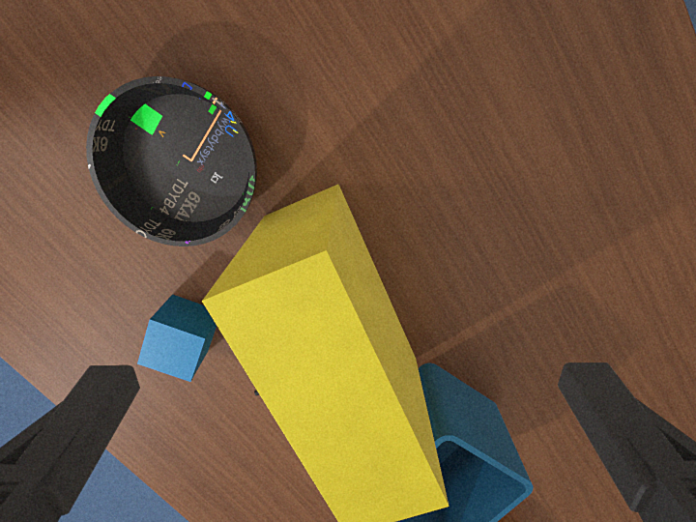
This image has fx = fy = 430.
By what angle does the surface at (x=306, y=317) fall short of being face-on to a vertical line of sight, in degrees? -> 0 degrees.
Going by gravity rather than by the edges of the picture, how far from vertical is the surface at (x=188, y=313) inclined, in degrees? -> 0 degrees.
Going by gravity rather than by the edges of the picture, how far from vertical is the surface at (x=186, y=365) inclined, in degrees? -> 90 degrees.
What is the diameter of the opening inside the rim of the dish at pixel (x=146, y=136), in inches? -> 3.9 inches.
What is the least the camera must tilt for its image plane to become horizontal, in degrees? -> 22 degrees.
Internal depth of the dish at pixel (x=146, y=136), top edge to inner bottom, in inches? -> 1.0 inches.
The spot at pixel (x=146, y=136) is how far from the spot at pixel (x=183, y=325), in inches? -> 5.2 inches.
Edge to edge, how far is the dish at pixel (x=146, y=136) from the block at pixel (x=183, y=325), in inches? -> 2.1 inches.
